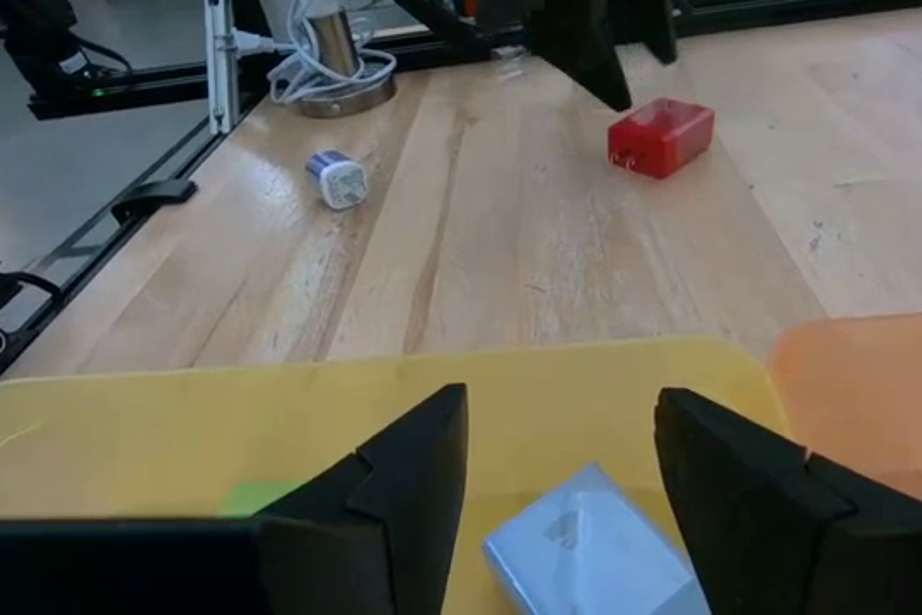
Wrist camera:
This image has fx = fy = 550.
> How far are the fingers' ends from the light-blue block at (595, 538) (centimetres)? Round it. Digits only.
7
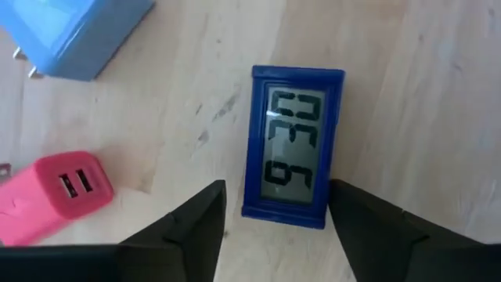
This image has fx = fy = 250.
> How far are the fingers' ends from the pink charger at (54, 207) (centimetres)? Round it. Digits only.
10
